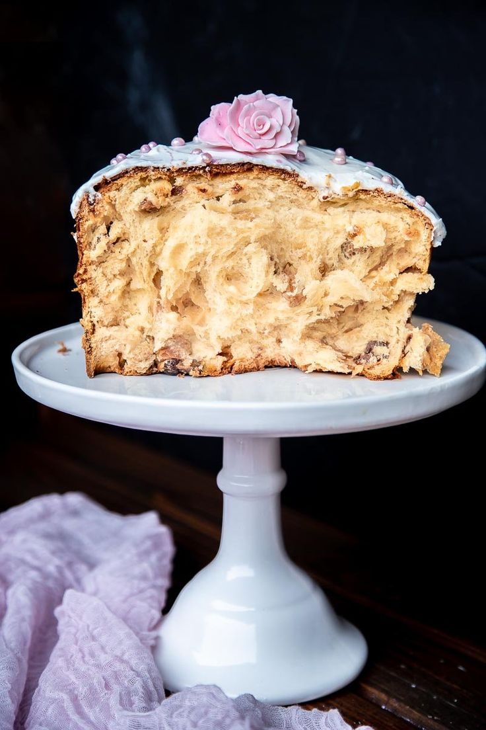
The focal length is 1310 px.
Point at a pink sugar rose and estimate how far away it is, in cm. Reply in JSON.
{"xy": [253, 125], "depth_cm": 57.2}
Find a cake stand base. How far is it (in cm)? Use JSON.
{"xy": [255, 601], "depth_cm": 60.1}
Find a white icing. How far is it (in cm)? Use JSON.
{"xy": [307, 170], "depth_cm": 57.7}
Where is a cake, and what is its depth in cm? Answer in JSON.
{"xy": [253, 254], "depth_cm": 58.3}
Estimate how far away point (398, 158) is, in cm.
73.2
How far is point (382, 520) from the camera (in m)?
0.789
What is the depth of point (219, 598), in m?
0.605
